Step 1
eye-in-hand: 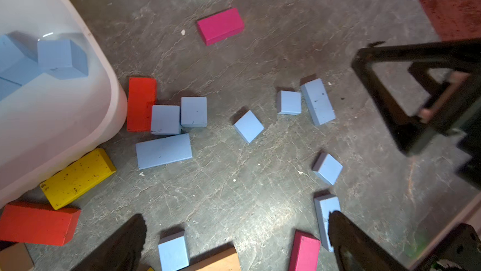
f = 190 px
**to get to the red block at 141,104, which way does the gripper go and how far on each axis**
I'd say 114 mm to the left, 0 mm up and 139 mm forward.

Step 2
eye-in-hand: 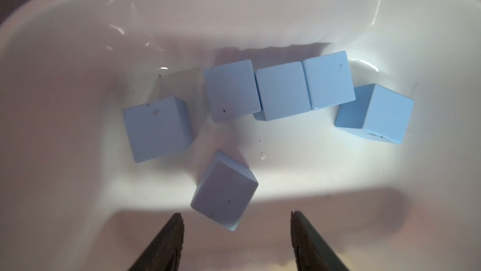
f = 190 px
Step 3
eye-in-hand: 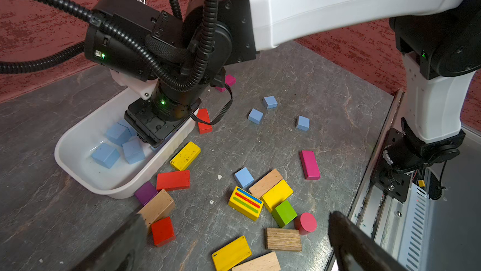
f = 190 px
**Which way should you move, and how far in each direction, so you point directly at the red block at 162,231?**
You'd go 116 mm to the left and 194 mm down.

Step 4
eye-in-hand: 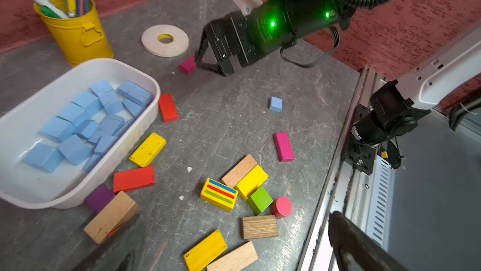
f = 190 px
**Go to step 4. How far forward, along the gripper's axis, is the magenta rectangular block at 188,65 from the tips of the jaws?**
The magenta rectangular block at 188,65: 416 mm.

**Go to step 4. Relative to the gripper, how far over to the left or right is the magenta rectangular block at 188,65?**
For the magenta rectangular block at 188,65: 125 mm to the left.

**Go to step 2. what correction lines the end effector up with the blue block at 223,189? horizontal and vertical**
Go 8 mm to the left and 3 mm up.

